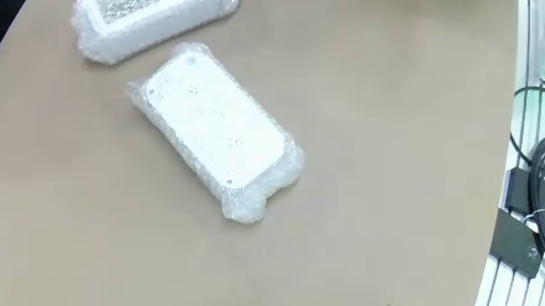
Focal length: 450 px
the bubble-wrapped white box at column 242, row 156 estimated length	6 in
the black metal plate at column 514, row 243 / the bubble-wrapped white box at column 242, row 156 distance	16 in
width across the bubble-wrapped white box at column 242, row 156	3 in
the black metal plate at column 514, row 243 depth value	21 in
